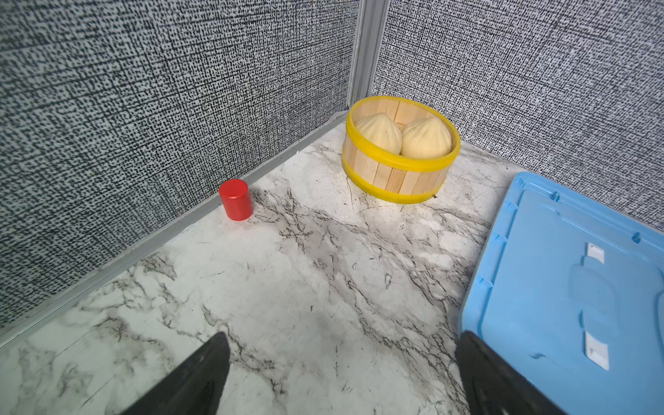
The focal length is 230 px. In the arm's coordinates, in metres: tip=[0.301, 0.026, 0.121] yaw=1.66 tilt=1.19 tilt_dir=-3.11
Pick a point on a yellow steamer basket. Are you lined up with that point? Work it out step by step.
Yellow steamer basket: at (397, 179)
Spot straight below the gripper: (318, 388)
Error right in the image ≈ 0.087 m
Error up in the image ≈ 0.200 m
Image right, in the arm's axes = (cos(yaw), sin(yaw)) = (cos(1.66), sin(1.66)) = (-0.089, 0.996)
Image up, in the arm's axes = (-sin(yaw), cos(yaw)) = (-0.996, -0.089)
Move = error right × image right + error up × image up = 0.087 × (-0.089, 0.996) + 0.200 × (-0.996, -0.089) = (-0.207, 0.069) m
Goal = tip + move = (0.301, 0.026) + (-0.207, 0.069) = (0.094, 0.095) m
Distance to move = √((-0.207)² + 0.069²) = 0.218 m
Lined up (within 0.02 m)? 0.218 ≥ 0.02, so no
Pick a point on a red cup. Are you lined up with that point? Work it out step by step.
Red cup: at (233, 189)
Spot straight below the gripper: (318, 388)
Error right in the image ≈ -0.103 m
Error up in the image ≈ 0.160 m
Image right, in the arm's axes = (cos(yaw), sin(yaw)) = (cos(1.66), sin(1.66)) = (-0.089, 0.996)
Image up, in the arm's axes = (-sin(yaw), cos(yaw)) = (-0.996, -0.089)
Move = error right × image right + error up × image up = -0.103 × (-0.089, 0.996) + 0.160 × (-0.996, -0.089) = (-0.150, -0.117) m
Goal = tip + move = (0.301, 0.026) + (-0.150, -0.117) = (0.151, -0.091) m
Distance to move = √((-0.150)² + (-0.117)²) = 0.190 m
Lined up (within 0.02 m)? 0.190 ≥ 0.02, so no
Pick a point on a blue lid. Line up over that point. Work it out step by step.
Blue lid: at (563, 303)
Spot straight below the gripper: (318, 388)
Error right in the image ≈ 0.261 m
Error up in the image ≈ 0.071 m
Image right, in the arm's axes = (cos(yaw), sin(yaw)) = (cos(1.66), sin(1.66)) = (-0.089, 0.996)
Image up, in the arm's axes = (-sin(yaw), cos(yaw)) = (-0.996, -0.089)
Move = error right × image right + error up × image up = 0.261 × (-0.089, 0.996) + 0.071 × (-0.996, -0.089) = (-0.094, 0.254) m
Goal = tip + move = (0.301, 0.026) + (-0.094, 0.254) = (0.207, 0.280) m
Distance to move = √((-0.094)² + 0.254²) = 0.271 m
Lined up already (within 0.02 m)? 0.271 ≥ 0.02, so no
